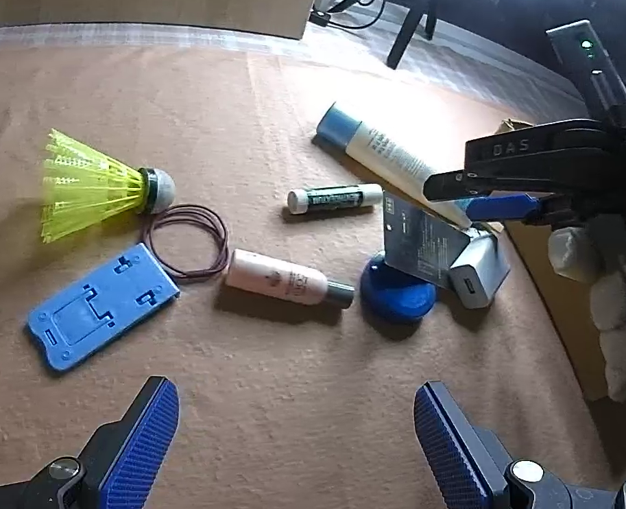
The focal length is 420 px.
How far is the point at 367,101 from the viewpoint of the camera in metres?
0.385

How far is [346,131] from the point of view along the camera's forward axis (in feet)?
1.024

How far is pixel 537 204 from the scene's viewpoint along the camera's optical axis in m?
0.251

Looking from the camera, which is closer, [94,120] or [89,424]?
[89,424]

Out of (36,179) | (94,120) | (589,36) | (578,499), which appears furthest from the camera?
(94,120)

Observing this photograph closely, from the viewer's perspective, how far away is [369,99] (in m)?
0.390

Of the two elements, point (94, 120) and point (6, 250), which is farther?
point (94, 120)

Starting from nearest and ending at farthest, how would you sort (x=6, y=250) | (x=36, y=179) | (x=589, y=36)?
(x=589, y=36)
(x=6, y=250)
(x=36, y=179)

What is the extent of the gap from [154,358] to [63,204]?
8.6 cm

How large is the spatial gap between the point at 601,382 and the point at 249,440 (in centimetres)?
26.8

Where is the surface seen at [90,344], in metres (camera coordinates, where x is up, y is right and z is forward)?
(-0.042, -0.105, 0.179)

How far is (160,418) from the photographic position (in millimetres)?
97

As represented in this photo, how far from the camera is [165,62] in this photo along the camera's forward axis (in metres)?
0.322

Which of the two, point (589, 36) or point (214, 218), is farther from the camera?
point (214, 218)

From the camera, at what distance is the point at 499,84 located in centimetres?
58.7

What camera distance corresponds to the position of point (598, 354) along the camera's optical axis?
268 mm

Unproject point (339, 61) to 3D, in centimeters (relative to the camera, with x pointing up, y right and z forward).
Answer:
(20.7, 2.9, 42.4)

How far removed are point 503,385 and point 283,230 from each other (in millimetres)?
180

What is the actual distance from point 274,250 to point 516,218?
164mm

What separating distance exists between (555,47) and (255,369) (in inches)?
9.16

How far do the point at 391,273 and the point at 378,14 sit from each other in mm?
466

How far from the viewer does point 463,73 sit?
1.790ft

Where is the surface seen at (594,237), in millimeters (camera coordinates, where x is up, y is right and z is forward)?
(9, 139, 177)
